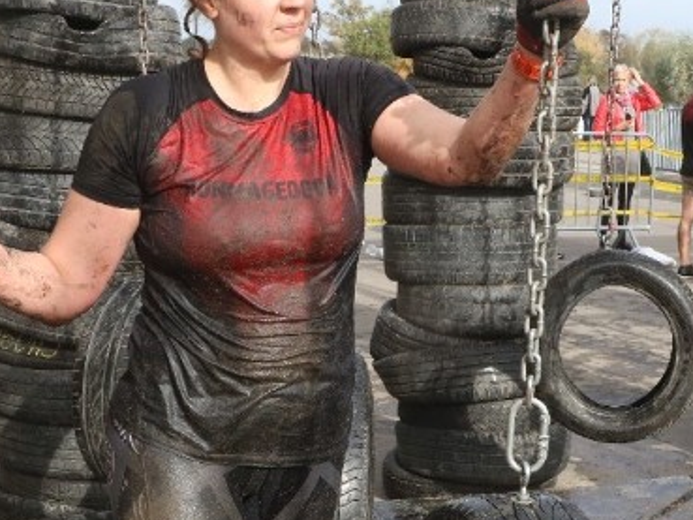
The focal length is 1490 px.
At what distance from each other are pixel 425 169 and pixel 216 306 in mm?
445

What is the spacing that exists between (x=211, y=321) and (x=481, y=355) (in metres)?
3.85

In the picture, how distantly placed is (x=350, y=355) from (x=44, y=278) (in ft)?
1.91

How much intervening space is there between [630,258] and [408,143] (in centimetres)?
307

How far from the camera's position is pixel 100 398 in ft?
14.0

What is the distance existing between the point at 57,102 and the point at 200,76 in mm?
3336

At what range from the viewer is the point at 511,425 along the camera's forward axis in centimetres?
264

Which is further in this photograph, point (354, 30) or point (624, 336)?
point (354, 30)

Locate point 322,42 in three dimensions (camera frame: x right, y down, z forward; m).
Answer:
(-0.07, -0.63, 4.42)

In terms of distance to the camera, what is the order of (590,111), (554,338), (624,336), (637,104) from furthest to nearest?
1. (590,111)
2. (637,104)
3. (624,336)
4. (554,338)

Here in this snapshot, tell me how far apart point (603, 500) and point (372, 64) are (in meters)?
3.78

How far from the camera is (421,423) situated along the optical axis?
6.59 metres

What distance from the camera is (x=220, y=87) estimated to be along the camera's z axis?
8.85ft

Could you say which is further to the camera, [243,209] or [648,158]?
[648,158]

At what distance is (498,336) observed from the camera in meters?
6.45

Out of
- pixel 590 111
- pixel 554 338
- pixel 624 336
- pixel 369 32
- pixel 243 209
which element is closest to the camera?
pixel 243 209

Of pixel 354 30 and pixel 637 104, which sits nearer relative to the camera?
pixel 637 104

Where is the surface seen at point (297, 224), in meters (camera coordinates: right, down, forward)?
(-0.09, -0.06, 2.65)

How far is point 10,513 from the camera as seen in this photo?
243 inches

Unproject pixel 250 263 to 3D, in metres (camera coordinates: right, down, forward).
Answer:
(-0.17, 0.01, 2.65)

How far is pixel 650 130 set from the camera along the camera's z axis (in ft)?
87.5

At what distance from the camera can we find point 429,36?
6.33 m

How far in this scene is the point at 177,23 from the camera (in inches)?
251
